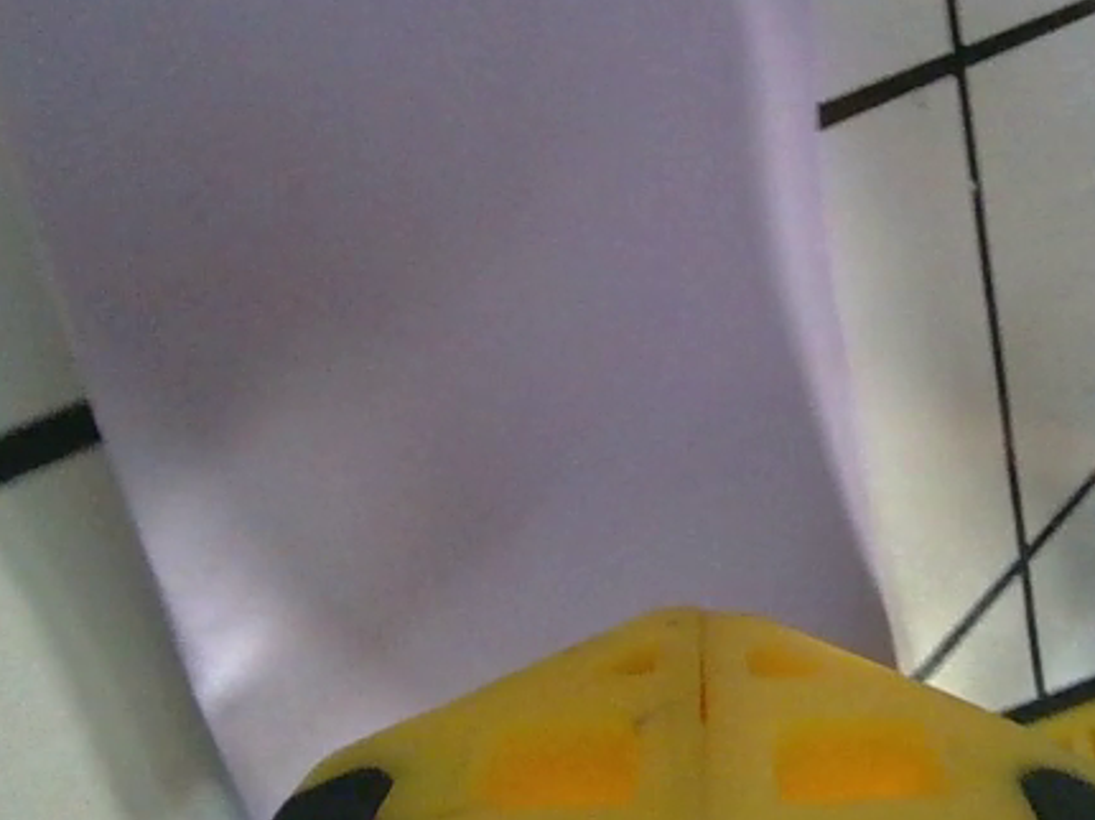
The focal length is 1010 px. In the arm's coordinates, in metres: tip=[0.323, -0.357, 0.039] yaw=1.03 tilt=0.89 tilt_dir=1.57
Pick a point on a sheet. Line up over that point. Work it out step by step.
Sheet: pixel (423, 263)
Going straight down, the gripper lands at: (509, 592)
Gap right in the image ≈ -0.011 m
Gap up in the image ≈ 0.038 m
Image right, in the arm's axes = (cos(yaw), sin(yaw)) = (cos(1.03), sin(1.03)) = (0.515, 0.857)
Image up, in the arm's axes = (-sin(yaw), cos(yaw)) = (-0.857, 0.515)
Move = gap right × image right + gap up × image up = -0.011 × (0.515, 0.857) + 0.038 × (-0.857, 0.515) = (-0.038, 0.010) m
Goal = tip + move = (0.323, -0.357) + (-0.038, 0.010) = (0.285, -0.347) m
Length of the move = √((-0.038)² + 0.010²) = 0.039 m
Already lined up (within 0.02 m)? 0.039 ≥ 0.02, so no
